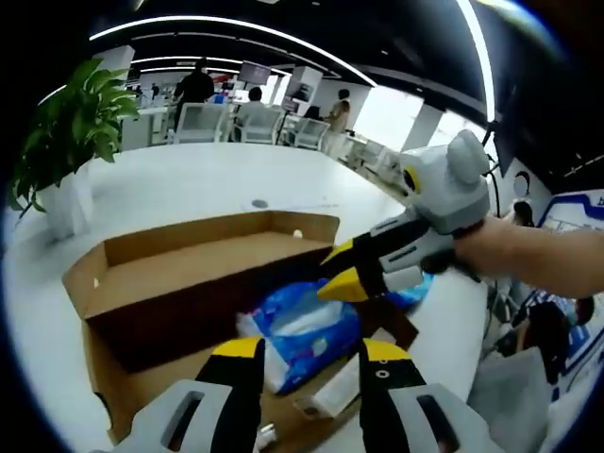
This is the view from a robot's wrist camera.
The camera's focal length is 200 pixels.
(1) Checking: how far is the point at column 340, row 251 from my camera right now (mm)?
Solution: 218
(2) Distance, the point at column 228, row 165 to the point at column 273, row 408 (mm)?
Solution: 653
(3) Is the point at column 228, row 165 nearer than 1000 mm to the camera or not? Reply YES or NO.
Solution: YES
